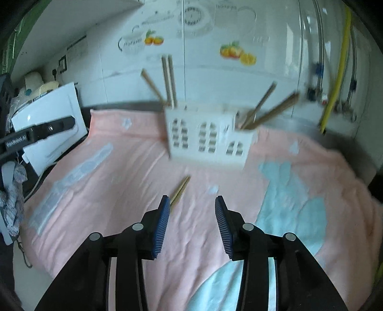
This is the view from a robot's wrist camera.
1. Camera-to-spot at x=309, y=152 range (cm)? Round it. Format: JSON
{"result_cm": 35}
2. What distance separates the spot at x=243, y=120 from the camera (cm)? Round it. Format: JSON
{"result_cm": 32}
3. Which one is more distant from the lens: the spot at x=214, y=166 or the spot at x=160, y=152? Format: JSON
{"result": "spot at x=160, y=152"}
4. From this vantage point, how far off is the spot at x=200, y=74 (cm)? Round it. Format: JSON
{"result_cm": 36}
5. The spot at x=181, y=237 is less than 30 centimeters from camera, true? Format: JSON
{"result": true}
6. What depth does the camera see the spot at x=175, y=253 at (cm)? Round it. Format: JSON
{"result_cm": 20}
